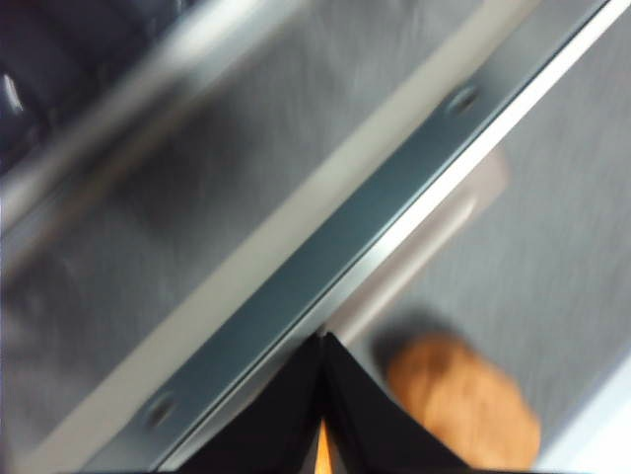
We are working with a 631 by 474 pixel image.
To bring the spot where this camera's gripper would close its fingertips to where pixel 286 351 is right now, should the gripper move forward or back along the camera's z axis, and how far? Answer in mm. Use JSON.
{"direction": "forward", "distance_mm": 23}

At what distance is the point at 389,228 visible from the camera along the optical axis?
147mm

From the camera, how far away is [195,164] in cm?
26.6

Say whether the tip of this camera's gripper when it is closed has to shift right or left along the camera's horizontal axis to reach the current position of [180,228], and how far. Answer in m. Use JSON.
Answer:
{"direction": "left", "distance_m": 0.085}

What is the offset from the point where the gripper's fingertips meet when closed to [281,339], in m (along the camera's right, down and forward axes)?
(-0.014, 0.003, 0.022)

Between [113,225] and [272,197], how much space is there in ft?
0.304

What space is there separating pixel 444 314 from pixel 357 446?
0.227 meters

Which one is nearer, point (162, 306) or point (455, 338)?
point (162, 306)

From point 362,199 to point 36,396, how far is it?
22.7 centimetres

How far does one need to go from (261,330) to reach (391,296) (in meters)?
0.147

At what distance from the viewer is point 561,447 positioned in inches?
11.65

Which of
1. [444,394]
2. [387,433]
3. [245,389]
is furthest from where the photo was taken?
[444,394]

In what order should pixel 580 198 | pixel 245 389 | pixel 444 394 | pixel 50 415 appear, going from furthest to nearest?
pixel 580 198, pixel 50 415, pixel 444 394, pixel 245 389

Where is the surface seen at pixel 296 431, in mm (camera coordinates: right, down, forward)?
(-5, 36, 83)

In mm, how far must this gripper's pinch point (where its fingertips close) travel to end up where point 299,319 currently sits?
24

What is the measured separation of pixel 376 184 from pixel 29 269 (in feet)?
0.696

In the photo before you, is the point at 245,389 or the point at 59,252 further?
the point at 59,252

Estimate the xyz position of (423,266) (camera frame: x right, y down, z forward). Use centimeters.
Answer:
(6.4, 1.8, 28.4)

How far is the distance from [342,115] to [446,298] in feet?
0.436

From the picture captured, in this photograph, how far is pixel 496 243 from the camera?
0.290 meters

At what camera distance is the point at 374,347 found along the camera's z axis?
28.0 centimetres

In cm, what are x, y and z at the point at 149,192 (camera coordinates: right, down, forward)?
(-10.1, -2.7, 26.3)

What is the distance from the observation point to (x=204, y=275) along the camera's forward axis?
26.6 centimetres

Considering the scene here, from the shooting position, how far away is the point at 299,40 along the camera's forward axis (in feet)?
0.901

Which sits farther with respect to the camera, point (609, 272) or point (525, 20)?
point (609, 272)

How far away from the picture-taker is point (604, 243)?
0.300 metres

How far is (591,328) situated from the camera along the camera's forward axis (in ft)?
0.980
